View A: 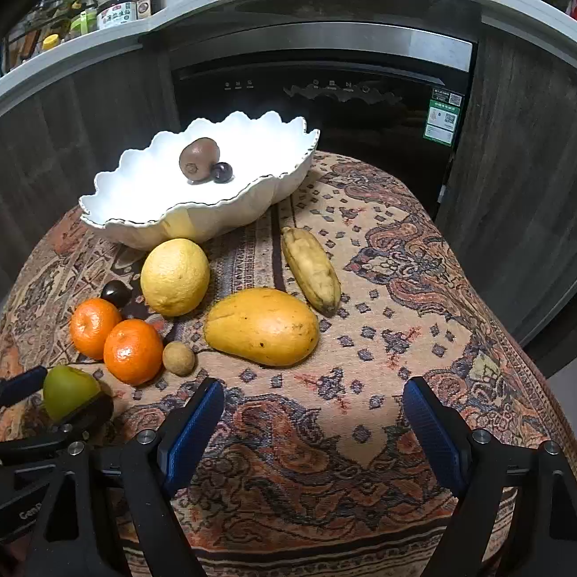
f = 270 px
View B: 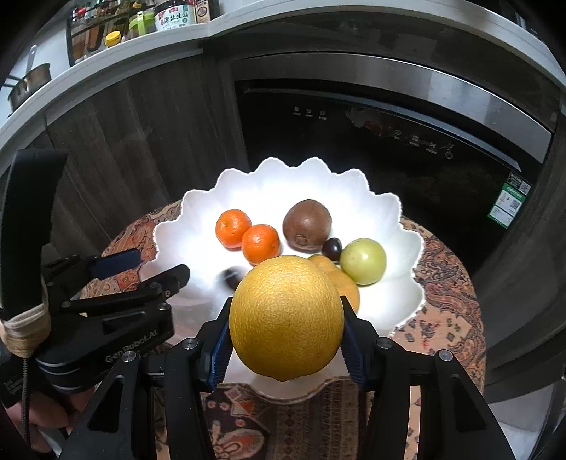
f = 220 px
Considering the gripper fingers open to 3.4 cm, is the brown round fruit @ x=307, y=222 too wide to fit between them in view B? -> Yes.
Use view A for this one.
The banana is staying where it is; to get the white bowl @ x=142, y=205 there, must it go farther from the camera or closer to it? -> Closer.
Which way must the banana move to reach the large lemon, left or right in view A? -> Left.
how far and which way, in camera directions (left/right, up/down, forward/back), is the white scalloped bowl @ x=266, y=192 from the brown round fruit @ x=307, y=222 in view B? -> 5.1 cm left, 4.9 cm up and 6.7 cm forward.
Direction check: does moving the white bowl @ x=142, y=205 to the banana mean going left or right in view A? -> Right.
